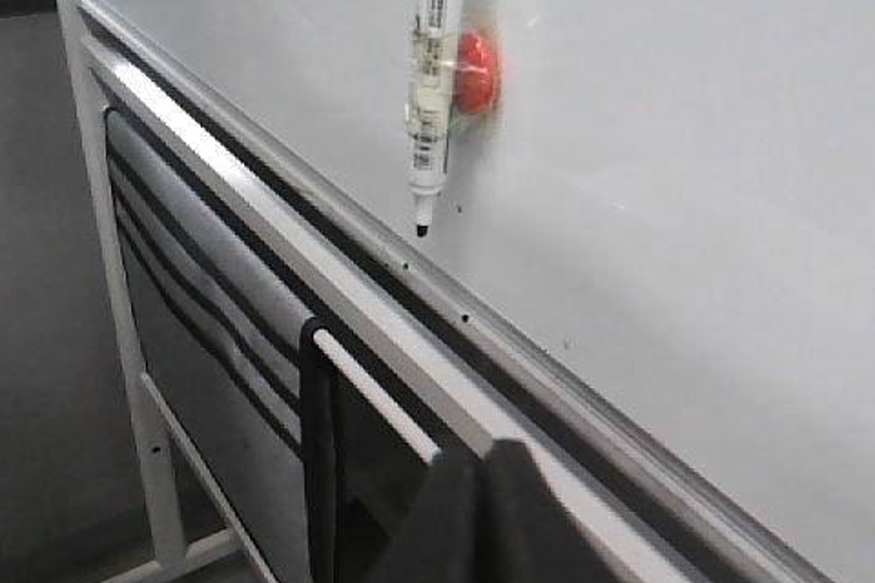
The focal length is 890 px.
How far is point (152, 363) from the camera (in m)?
0.940
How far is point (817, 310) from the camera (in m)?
0.229
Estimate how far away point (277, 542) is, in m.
0.716
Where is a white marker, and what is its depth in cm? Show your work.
Pixel: (431, 92)
Opposite edges: (412, 41), (457, 45)
Span in pixels = √((457 - 412)² + (45 - 41)²) = 45 px
Actual span ≈ 1.6 cm
Depth = focal length × actual span / span in pixels = 890 × 1.6 / 45 = 31.6 cm
